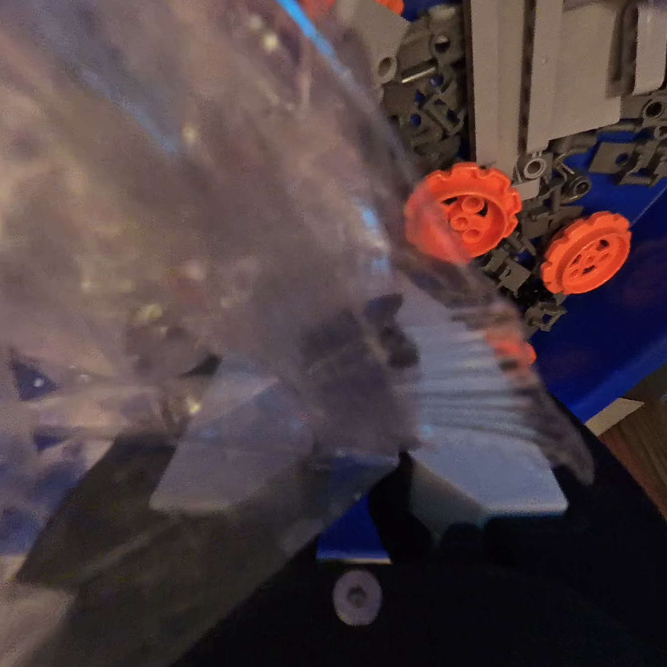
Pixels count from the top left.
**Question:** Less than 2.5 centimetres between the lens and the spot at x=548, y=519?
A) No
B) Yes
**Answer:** A) No

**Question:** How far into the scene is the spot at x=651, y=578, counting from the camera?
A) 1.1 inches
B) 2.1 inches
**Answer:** B) 2.1 inches

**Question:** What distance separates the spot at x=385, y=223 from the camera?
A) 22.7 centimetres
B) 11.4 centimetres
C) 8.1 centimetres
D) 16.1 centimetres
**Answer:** C) 8.1 centimetres

